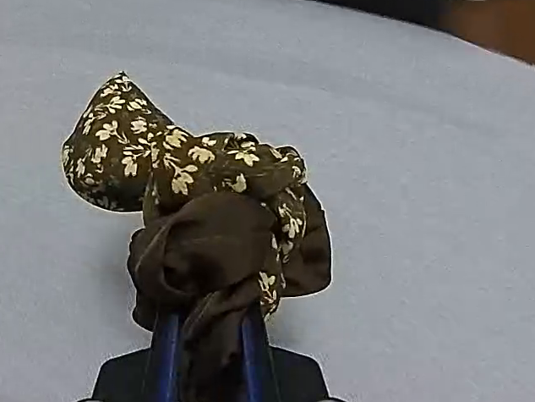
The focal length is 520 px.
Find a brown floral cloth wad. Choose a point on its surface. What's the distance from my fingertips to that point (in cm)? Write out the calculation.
Where the fingertips would meet: at (212, 334), depth ≈ 12.9 cm
Brown floral cloth wad: at (233, 233), depth ≈ 12.1 cm
Ahead = object depth − fingertip depth = 12.1 − 12.9 = -0.8 cm
Right of the fingertips ≈ 0.5 cm
Down from the fingertips ≈ -2.7 cm
Straight-line distance = √(ahead² + right² + down²) = √((-0.8)² + 0.5² + (-2.7)²) = 2.9 cm
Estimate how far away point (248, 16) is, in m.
0.297
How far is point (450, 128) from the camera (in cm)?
25.9
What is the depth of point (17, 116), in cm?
25.7
